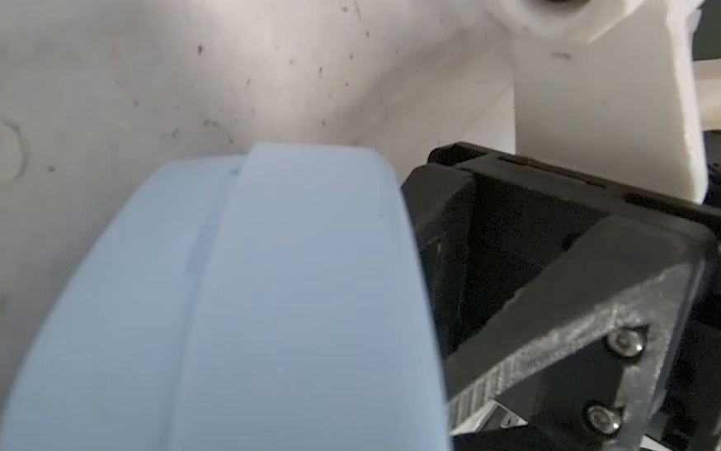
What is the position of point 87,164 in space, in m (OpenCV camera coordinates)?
(-0.045, -0.009, 0.085)

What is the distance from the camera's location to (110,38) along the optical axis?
0.09 m

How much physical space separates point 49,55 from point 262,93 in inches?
2.16

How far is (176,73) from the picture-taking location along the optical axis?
0.325ft

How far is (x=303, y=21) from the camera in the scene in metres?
0.14

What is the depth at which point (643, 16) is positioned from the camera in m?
0.14

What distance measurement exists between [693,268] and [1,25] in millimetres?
140

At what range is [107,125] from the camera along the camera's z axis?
0.09 metres

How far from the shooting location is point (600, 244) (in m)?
0.14

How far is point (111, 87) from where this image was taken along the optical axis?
0.284 ft

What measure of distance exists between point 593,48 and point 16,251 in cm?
13.5

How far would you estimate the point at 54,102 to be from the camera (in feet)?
0.26

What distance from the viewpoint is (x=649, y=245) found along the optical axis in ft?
0.46

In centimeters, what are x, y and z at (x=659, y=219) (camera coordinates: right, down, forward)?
(6.8, -0.1, 14.9)

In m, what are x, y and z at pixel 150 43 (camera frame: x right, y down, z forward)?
(-0.037, -0.029, 0.093)
